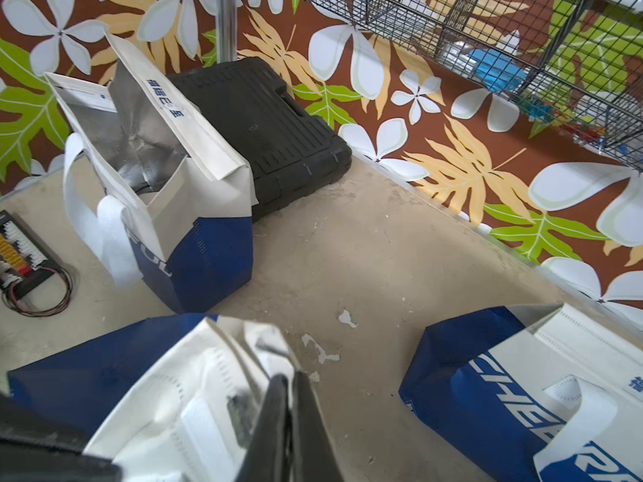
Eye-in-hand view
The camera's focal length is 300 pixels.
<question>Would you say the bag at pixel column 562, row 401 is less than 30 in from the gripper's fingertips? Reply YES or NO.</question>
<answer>YES</answer>
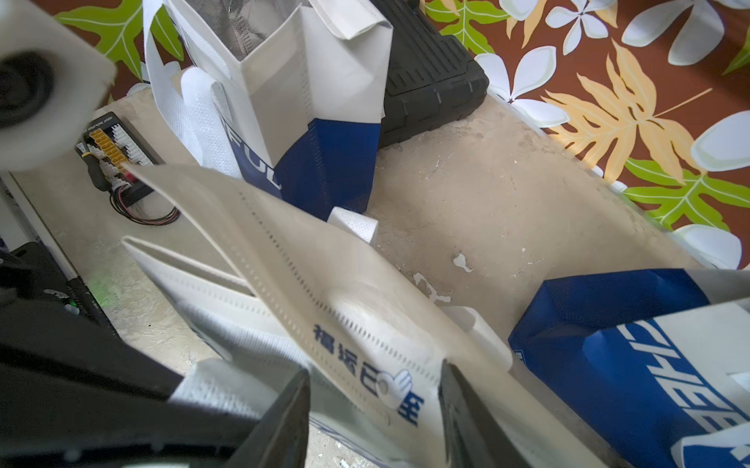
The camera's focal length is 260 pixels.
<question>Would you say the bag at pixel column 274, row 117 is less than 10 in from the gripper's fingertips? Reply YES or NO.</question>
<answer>YES</answer>
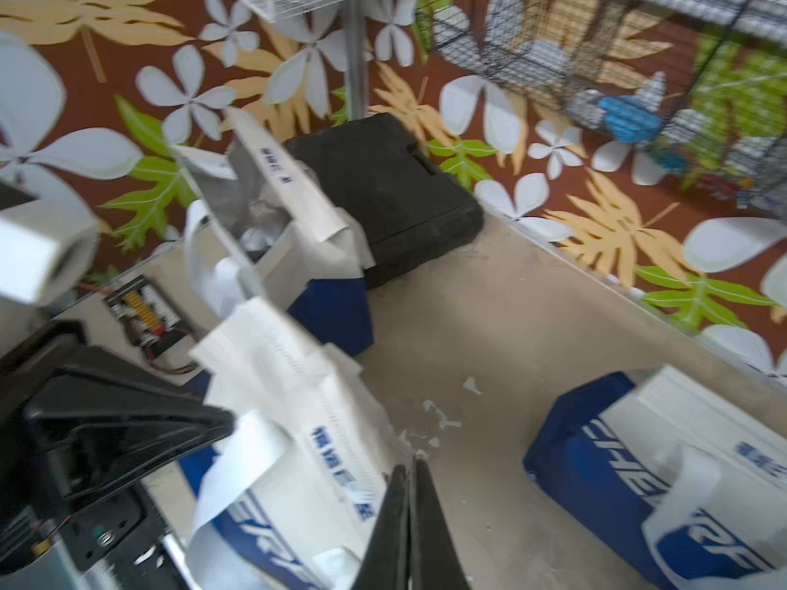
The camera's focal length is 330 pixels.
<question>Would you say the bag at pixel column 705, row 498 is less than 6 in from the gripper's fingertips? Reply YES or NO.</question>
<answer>NO</answer>
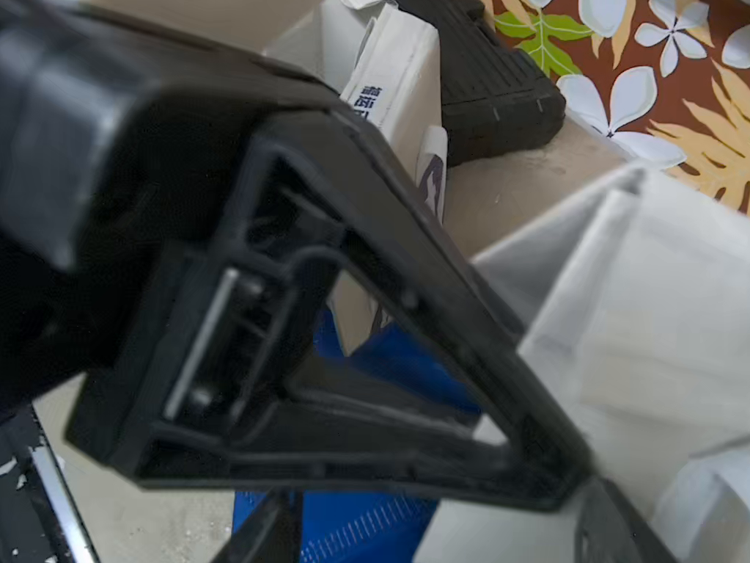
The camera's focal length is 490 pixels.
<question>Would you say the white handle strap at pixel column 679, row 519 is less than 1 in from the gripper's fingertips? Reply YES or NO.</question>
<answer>NO</answer>
